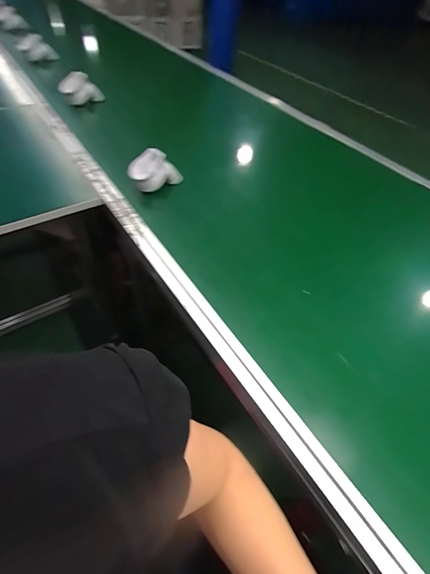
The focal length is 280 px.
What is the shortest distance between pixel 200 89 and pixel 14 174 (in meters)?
0.844

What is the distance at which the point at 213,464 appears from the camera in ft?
1.024

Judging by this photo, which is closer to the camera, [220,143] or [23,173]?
[23,173]

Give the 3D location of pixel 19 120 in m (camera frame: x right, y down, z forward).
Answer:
(-0.597, -0.509, 0.865)

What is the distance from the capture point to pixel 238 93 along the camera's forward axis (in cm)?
121.3

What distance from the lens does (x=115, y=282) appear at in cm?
99.0

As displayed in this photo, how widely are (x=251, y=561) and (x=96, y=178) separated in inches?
31.30

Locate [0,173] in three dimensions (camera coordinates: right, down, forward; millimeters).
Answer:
(-589, -312, 778)

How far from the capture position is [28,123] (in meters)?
0.865

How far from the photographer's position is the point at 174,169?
702mm

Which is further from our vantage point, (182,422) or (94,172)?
(94,172)

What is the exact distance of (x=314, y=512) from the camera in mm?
772

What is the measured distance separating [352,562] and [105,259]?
3.388 ft

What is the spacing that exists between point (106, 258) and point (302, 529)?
3.127 ft

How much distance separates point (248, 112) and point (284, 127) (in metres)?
0.206

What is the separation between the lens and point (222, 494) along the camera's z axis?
0.300 metres

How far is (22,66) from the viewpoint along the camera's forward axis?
3.947 ft

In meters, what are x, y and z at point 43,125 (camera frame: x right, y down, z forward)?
(-0.499, -0.471, 0.826)

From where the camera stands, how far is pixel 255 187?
1447 millimetres

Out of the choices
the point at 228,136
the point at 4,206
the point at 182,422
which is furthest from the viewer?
the point at 228,136

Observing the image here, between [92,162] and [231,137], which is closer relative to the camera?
[92,162]

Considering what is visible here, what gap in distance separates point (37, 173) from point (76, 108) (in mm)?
420

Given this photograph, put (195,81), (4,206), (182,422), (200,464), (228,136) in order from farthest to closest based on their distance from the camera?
(228,136) > (195,81) > (4,206) > (200,464) > (182,422)
